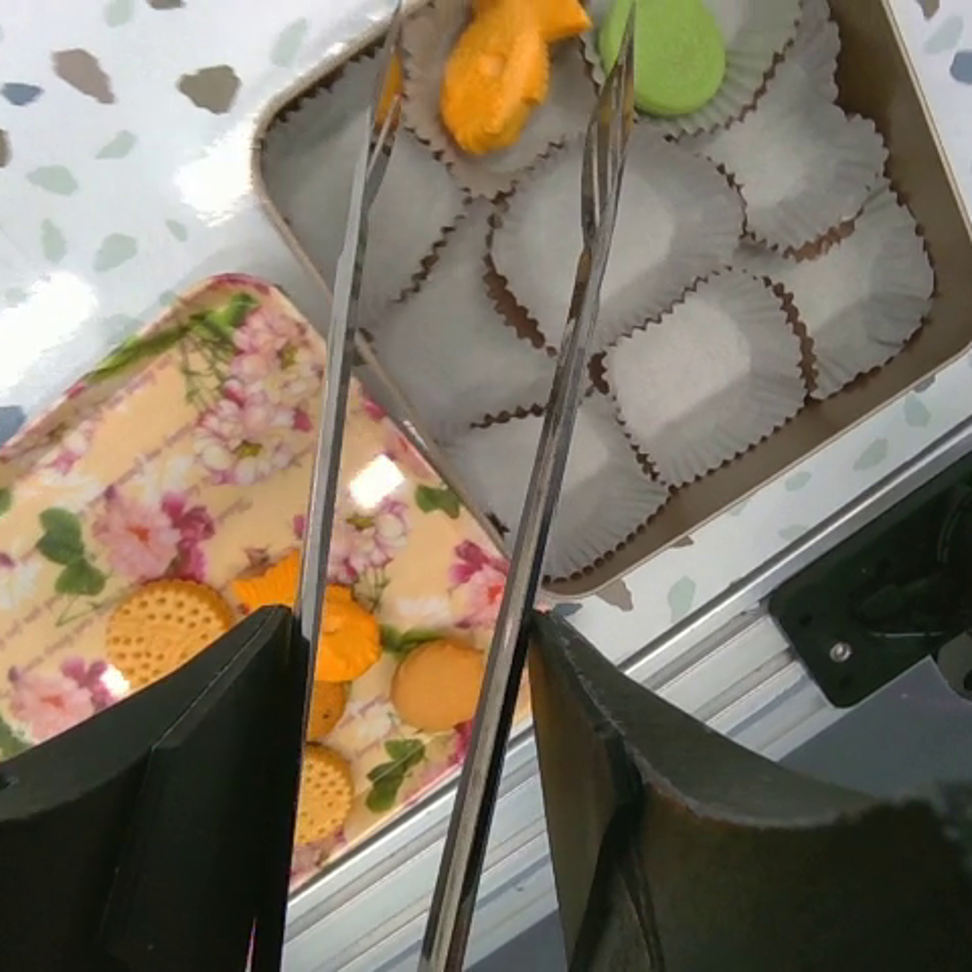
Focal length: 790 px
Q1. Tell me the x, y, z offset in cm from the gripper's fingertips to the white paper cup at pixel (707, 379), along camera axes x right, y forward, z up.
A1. 10.7, 15.7, 6.8

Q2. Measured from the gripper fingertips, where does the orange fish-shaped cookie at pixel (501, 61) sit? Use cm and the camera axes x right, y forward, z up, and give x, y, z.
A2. 2.3, 9.8, 15.9

